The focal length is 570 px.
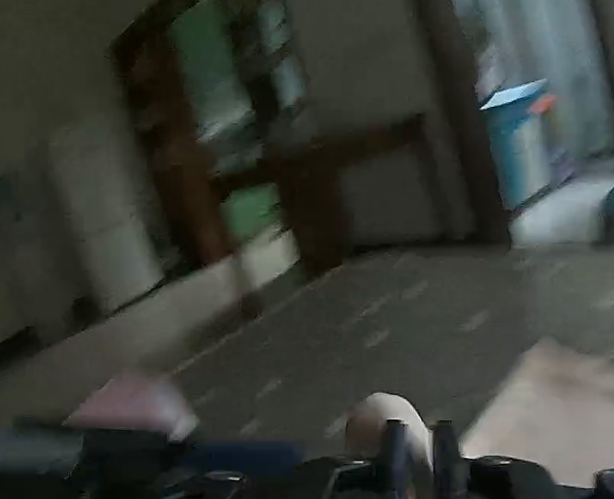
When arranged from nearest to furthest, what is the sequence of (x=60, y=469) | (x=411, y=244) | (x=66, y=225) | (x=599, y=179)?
(x=60, y=469)
(x=411, y=244)
(x=599, y=179)
(x=66, y=225)

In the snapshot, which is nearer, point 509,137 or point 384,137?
point 384,137

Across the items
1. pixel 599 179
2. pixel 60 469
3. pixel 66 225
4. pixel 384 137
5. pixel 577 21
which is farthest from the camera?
pixel 66 225

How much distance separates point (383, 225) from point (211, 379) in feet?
8.049

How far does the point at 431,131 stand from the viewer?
261.3 centimetres

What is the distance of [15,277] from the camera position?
4142 millimetres

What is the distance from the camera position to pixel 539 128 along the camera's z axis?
11.495ft

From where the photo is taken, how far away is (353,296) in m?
0.726

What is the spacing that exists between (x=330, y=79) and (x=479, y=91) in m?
0.817

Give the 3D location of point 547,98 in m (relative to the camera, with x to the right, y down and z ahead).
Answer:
(1.647, -1.092, 3.639)

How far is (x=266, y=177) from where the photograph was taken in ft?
8.352

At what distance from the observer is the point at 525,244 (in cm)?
271.7

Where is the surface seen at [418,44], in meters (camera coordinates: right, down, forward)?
(0.484, -0.960, 2.492)

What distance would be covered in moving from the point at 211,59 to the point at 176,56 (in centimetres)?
36.4

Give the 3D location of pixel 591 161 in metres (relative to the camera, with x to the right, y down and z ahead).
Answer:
(2.241, -0.745, 4.105)

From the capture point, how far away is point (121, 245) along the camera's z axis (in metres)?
4.245

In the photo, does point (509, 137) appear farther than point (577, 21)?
No

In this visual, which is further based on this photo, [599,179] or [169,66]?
[169,66]

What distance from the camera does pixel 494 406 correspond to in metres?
0.365

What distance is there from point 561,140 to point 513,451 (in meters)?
4.130

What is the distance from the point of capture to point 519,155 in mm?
3270

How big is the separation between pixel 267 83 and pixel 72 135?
160.2 cm

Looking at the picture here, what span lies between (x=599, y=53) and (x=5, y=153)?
13.675ft
